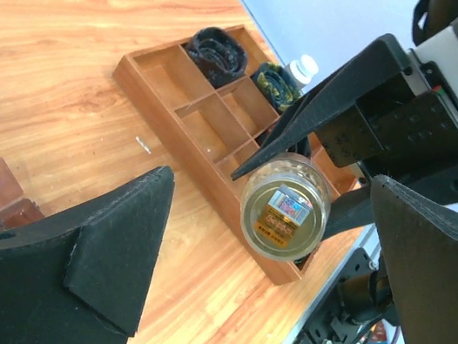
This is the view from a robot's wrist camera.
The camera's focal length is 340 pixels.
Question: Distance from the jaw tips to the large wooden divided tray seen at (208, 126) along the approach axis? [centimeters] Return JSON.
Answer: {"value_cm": 24.7}

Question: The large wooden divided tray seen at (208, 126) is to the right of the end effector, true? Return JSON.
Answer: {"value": false}

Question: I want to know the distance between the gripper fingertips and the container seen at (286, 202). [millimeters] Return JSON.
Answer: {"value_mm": 14}

